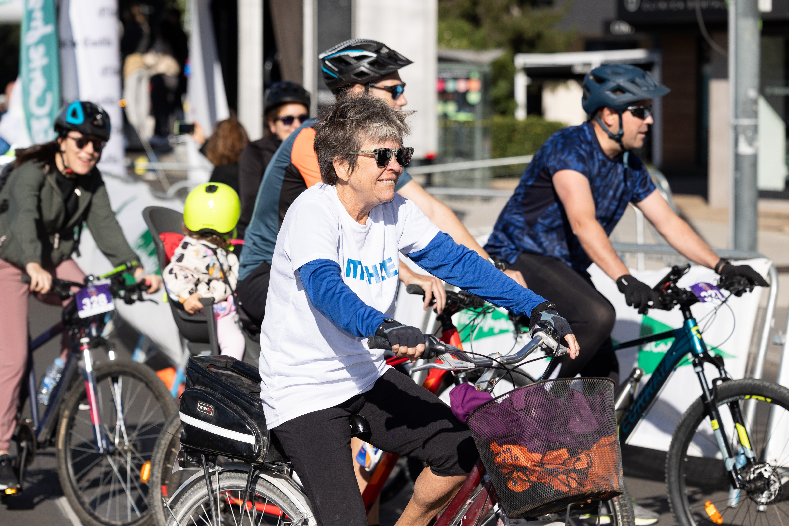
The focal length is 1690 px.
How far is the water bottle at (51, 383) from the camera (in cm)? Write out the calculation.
Opposite edges: (60, 357), (39, 402)
Physical size ≈ 25.8 cm
Size in the image = √((60 - 39)² + (402 - 357)²) = 50 px
Distance = focal length · physical size / size in the image = 1690 · 25.8 / 50 = 872.0 cm
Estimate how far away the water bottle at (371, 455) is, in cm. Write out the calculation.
Opposite edges: (377, 448), (365, 470)
Physical size ≈ 11.1 cm
Size in the image = √((377 - 365)² + (470 - 448)²) = 25 px
Distance = focal length · physical size / size in the image = 1690 · 11.1 / 25 = 750.4 cm
